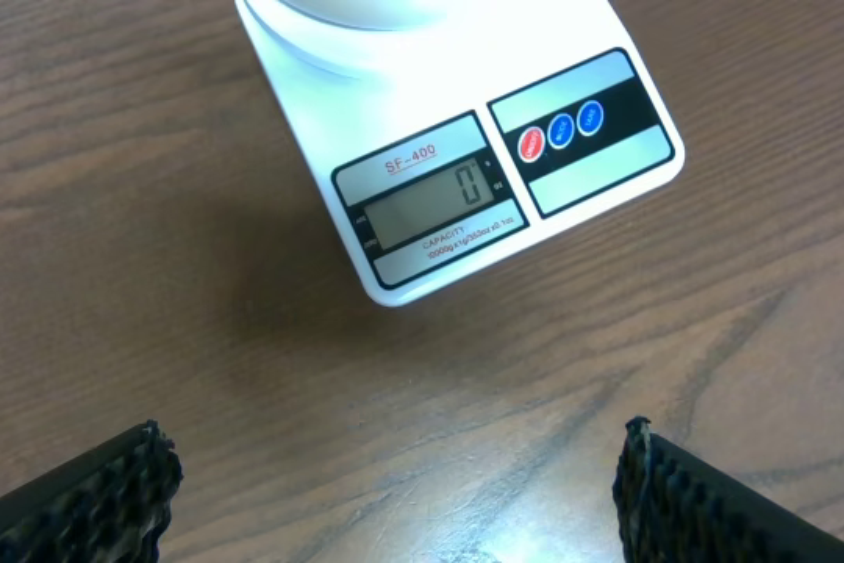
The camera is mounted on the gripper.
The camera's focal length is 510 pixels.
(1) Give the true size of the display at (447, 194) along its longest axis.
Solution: 51 mm
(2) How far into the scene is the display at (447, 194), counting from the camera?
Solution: 212 mm
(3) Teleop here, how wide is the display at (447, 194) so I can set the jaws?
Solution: 20 mm
